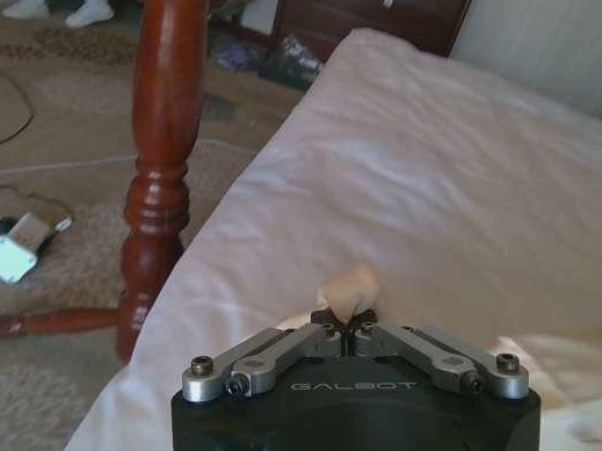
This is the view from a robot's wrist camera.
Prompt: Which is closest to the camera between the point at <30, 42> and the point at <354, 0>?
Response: The point at <30, 42>.

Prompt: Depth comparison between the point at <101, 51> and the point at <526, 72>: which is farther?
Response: The point at <526, 72>.

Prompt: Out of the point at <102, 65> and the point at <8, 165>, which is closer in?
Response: The point at <8, 165>.

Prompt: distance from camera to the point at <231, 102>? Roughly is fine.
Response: 2.4 metres.

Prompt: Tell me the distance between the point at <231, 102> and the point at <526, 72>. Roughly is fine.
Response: 2.2 metres.

